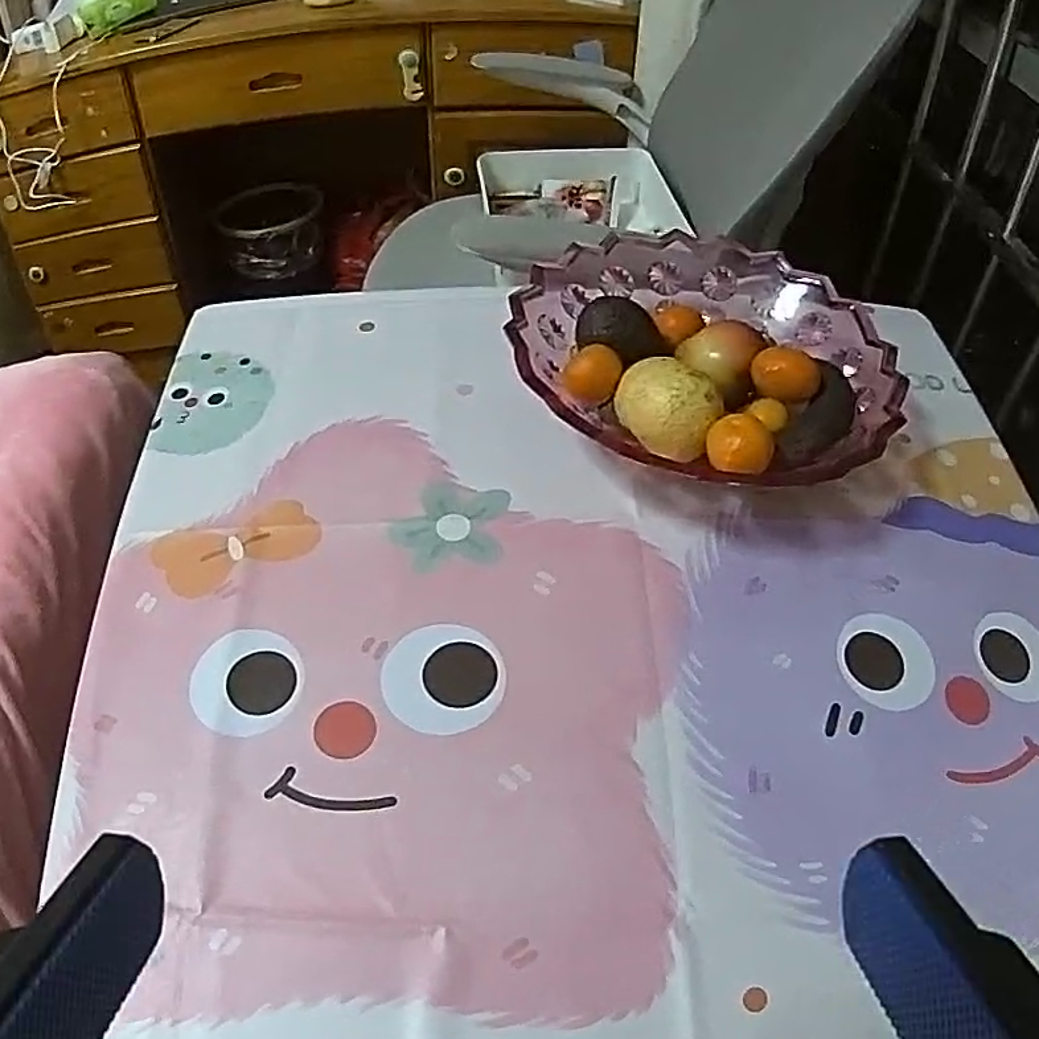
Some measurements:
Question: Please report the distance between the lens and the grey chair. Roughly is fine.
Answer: 67 cm

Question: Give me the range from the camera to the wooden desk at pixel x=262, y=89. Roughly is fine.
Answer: 107 cm

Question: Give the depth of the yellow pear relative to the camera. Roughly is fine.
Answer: 47 cm

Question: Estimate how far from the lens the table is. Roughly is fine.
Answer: 35 cm

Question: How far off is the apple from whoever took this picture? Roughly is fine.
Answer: 51 cm

